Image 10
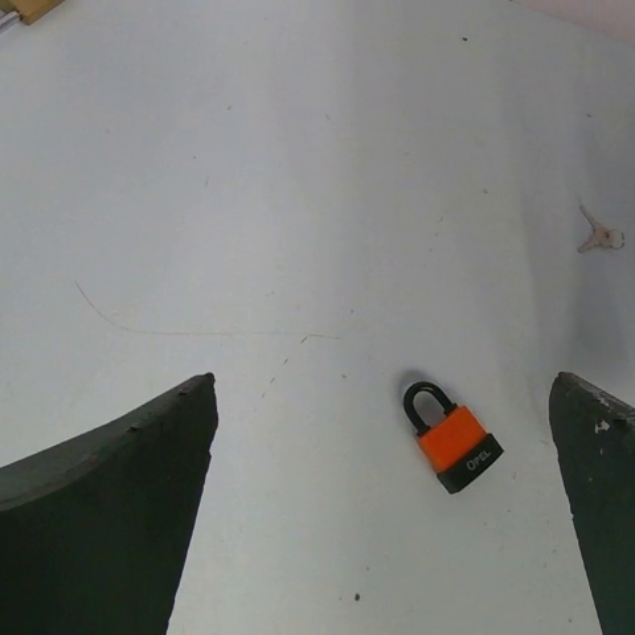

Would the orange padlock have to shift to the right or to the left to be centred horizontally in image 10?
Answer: Left.
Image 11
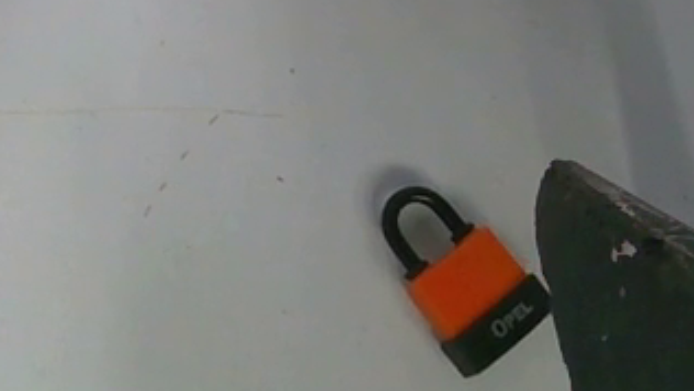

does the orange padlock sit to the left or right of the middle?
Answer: Right.
